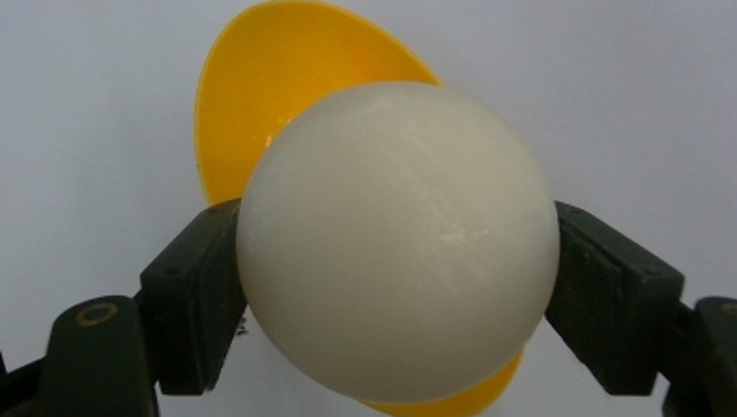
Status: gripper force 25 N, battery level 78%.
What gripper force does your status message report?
The reported gripper force is 25 N.
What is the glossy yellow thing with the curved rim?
It looks like a yellow bowl or scoop-shaped dish.
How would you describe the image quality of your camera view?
Slightly soft and grainy, with dull lighting
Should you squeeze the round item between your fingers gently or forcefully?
Gently
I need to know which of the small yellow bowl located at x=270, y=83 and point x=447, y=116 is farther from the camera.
the small yellow bowl located at x=270, y=83
